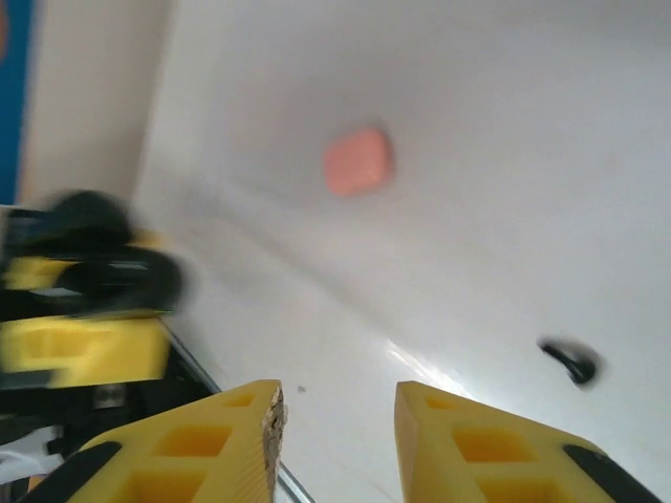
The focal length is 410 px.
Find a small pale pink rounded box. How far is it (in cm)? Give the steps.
Position in the image: (358, 161)
Opposite edges: (350, 134), (364, 191)
Span in the image = sqrt((364 - 350)^2 + (191 - 134)^2) = 59 px
True span: about 4.6 cm
Depth = focal length * true span / span in the image = 410 * 4.6 / 59 = 32.0 cm
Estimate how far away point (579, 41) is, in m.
0.24
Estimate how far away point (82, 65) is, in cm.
55.0
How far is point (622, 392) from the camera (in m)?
0.22
